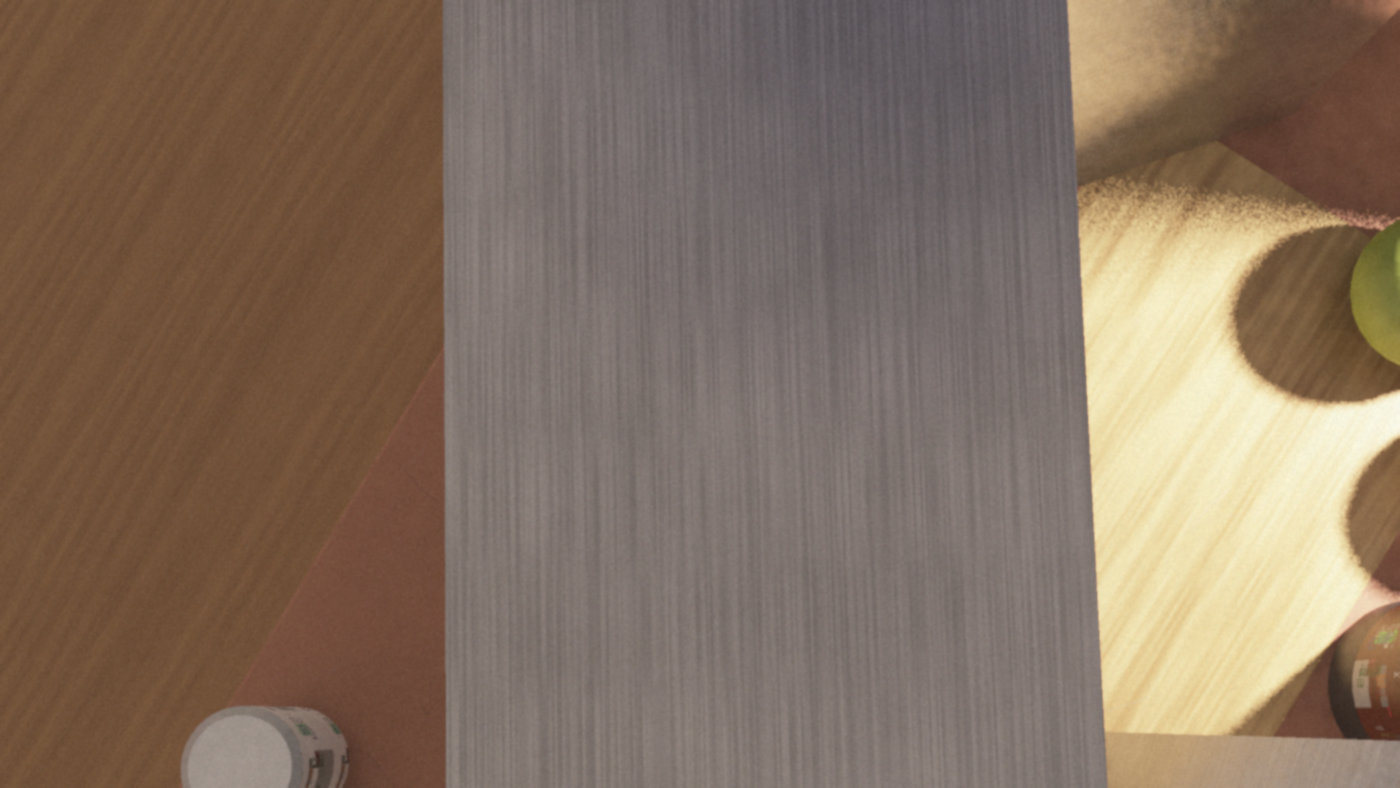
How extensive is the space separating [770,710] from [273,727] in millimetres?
445

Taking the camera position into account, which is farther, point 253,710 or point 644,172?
point 253,710

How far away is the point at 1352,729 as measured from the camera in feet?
3.38

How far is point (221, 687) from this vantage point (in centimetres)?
168.1

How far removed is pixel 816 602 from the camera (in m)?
0.53

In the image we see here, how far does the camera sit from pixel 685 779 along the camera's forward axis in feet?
1.72

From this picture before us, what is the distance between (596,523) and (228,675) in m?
1.22

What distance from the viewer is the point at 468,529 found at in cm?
53.2

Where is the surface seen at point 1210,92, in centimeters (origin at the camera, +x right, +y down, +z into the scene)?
(23.5, -13.9, 97.0)

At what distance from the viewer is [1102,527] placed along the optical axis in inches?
41.94

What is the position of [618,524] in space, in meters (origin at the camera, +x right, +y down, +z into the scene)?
(-0.021, 0.033, 0.532)

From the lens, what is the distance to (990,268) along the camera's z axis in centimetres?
54.3

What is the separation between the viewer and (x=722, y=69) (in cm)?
55.0

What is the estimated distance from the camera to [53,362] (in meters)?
1.72

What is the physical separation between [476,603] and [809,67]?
0.16 meters

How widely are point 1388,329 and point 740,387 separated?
1.931 feet

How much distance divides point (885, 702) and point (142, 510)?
127.6cm

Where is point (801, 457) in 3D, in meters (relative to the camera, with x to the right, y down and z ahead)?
(0.026, 0.016, 0.535)

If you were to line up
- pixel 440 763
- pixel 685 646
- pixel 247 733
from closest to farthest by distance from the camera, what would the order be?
1. pixel 685 646
2. pixel 247 733
3. pixel 440 763

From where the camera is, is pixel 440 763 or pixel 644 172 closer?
pixel 644 172

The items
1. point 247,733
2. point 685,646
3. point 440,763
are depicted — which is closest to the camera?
point 685,646

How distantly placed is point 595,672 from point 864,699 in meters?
0.07

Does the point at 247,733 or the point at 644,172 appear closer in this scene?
the point at 644,172
